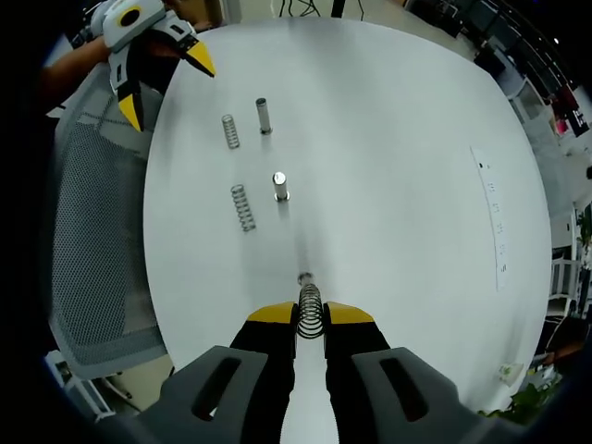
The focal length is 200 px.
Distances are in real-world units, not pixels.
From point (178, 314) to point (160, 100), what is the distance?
0.360m

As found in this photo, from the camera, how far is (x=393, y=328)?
199 mm

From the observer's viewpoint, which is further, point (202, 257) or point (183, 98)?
point (183, 98)

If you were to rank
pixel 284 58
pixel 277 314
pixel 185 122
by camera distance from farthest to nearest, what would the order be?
pixel 284 58 > pixel 185 122 > pixel 277 314

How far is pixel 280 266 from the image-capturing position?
0.675ft

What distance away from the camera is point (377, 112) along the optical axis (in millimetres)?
251

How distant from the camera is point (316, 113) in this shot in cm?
24.2

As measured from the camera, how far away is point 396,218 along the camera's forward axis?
0.732 ft

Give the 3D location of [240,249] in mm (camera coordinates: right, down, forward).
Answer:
(-69, 32, 206)

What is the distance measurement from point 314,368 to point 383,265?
0.494 feet

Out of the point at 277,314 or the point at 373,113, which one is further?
the point at 373,113

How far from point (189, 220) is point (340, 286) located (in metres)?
0.192

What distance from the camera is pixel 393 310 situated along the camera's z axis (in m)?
0.204

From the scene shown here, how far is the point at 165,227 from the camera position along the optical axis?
20.4cm

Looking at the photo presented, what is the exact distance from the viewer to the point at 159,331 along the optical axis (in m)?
0.192

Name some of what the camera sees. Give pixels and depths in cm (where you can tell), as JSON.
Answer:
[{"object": "mesh chair", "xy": [92, 232]}, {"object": "spring", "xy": [310, 312], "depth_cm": 11.6}]

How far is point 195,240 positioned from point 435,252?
0.998ft

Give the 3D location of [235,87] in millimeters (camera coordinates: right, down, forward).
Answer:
(-107, -210, 245)
